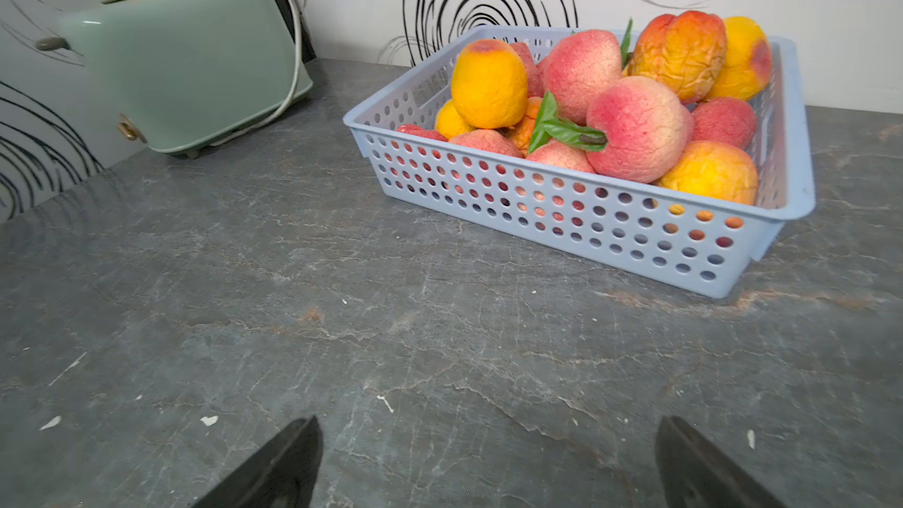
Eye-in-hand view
Input: I need to line up with the orange-yellow peach seen at (680, 49). How far sideways?
1) left: 14.4 centimetres
2) right: 14.4 centimetres
Output: 2
Input: how far do my fingers have to go to hit the wrinkled pink peach seen at (639, 112), each way
1) left: 9.3 centimetres, down: 5.4 centimetres, forward: 16.7 centimetres
2) left: 9.3 centimetres, up: 5.4 centimetres, forward: 16.7 centimetres
3) right: 9.3 centimetres, down: 5.4 centimetres, forward: 16.7 centimetres
4) right: 9.3 centimetres, up: 5.4 centimetres, forward: 16.7 centimetres
Output: 4
Input: In the gripper's own coordinates, how far up or down is the orange-yellow peach seen at (680, 49) from its approach axis?
1) down: 8.7 centimetres
2) up: 8.7 centimetres
Output: 2
Input: My fingers vs the basket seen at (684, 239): how far apart, left to right?
1) right: 12.2 centimetres
2) left: 12.2 centimetres
Output: 1
Input: how far away is the orange-yellow peach seen at (680, 49) from the camera in this shot
1) 26.5 centimetres
2) 16.7 centimetres
Output: 1
Input: What's the forward offset of the basket from the fingertips along the tool axis?
1) 28.4 centimetres
2) 13.4 centimetres
3) 6.3 centimetres
4) 60.5 centimetres
Output: 2
